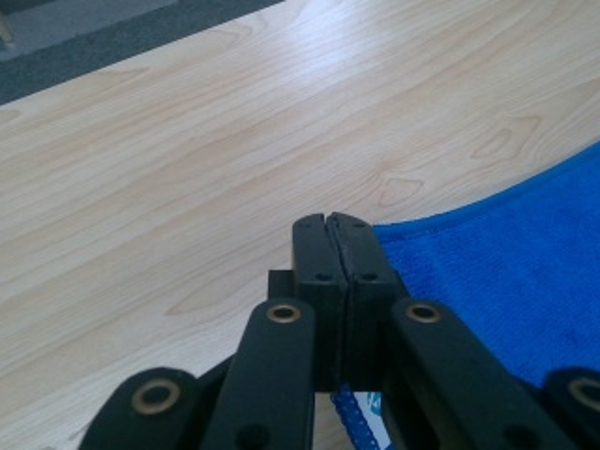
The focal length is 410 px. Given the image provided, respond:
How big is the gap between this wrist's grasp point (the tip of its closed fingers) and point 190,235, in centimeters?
12.0

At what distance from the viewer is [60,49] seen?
3.710 ft

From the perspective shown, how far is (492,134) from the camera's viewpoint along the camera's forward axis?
0.259 m

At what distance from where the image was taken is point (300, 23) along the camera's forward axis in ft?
0.998

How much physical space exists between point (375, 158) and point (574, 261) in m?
0.119

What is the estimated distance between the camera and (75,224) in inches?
8.50

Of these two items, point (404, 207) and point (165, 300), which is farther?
point (404, 207)

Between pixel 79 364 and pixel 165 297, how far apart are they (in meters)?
0.048

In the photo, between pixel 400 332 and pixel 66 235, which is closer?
pixel 400 332

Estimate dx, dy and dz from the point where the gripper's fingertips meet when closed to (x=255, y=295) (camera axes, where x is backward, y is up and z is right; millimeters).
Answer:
(-88, -27, -28)

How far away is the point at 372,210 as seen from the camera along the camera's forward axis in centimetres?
22.8

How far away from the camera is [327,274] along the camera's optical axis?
0.084 m

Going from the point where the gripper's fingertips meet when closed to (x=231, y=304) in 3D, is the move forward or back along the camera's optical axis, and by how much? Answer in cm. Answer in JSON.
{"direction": "forward", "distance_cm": 8.5}

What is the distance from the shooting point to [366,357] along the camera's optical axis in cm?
8.2

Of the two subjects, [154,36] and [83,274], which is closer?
[83,274]

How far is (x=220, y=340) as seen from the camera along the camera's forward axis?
0.190 m

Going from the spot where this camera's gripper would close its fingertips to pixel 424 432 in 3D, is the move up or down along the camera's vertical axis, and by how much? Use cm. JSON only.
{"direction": "down", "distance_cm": 2.5}

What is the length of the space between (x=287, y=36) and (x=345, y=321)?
0.266 meters

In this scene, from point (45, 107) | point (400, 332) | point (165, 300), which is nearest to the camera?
point (400, 332)

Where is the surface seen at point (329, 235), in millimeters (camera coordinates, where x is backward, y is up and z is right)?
(-109, -3, 8)

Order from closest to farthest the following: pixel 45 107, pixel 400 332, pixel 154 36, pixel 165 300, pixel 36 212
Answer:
pixel 400 332 < pixel 165 300 < pixel 36 212 < pixel 45 107 < pixel 154 36

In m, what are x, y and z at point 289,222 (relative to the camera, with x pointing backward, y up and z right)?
(-0.223, 0.002, -0.006)

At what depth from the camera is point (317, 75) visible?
0.278 m

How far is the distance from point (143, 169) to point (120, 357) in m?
0.107

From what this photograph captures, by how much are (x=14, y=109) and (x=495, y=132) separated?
1.006 ft

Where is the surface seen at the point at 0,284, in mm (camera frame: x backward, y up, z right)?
(-198, -30, -151)

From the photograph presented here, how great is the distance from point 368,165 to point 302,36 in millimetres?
123
